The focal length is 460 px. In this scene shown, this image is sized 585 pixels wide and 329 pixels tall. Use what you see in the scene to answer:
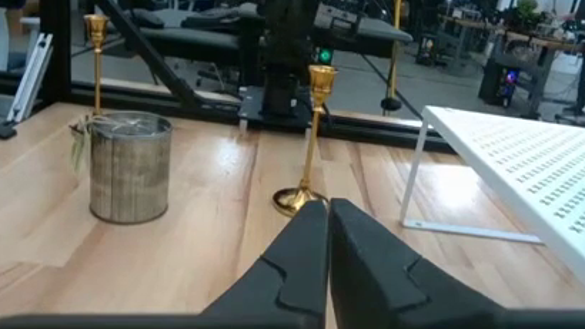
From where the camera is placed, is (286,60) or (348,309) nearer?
(348,309)

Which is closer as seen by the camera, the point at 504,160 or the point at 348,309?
the point at 348,309

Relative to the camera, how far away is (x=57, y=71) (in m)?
0.724

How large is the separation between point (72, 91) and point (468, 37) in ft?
15.048

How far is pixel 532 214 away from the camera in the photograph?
27.5 centimetres

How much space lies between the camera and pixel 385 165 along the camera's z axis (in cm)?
69.0

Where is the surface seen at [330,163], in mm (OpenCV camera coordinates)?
(54, -3, 665)

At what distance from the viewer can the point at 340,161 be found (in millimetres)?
677

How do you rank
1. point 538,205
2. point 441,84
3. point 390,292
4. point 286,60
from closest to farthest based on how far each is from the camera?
point 390,292, point 538,205, point 286,60, point 441,84

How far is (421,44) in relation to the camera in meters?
4.813

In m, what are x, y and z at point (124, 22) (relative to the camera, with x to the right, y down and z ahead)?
(-0.262, -0.223, 0.710)

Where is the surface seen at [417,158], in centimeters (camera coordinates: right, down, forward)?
(13.3, -0.7, 49.7)

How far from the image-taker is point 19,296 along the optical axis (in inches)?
13.35

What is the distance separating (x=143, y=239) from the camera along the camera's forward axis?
1.403 feet

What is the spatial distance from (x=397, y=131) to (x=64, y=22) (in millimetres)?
571

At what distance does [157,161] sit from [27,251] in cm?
13.1

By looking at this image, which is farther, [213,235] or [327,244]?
[213,235]

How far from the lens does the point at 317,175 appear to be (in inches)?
24.43

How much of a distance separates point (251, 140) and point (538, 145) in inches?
15.99

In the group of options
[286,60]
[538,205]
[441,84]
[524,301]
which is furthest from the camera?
[441,84]

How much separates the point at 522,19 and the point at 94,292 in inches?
182.59

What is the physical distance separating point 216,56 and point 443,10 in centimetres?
411.0

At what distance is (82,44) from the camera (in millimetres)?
729
